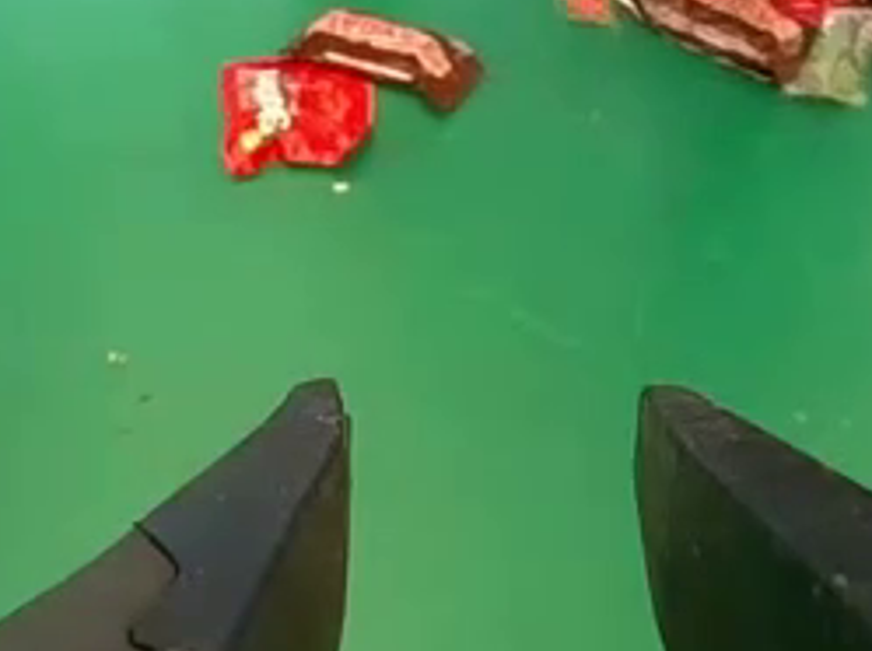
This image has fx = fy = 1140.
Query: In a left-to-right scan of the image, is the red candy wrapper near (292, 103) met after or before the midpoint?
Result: Before.
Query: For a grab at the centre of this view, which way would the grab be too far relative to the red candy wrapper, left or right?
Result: Right.
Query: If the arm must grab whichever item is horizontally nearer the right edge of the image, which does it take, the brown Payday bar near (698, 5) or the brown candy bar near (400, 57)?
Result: The brown Payday bar.
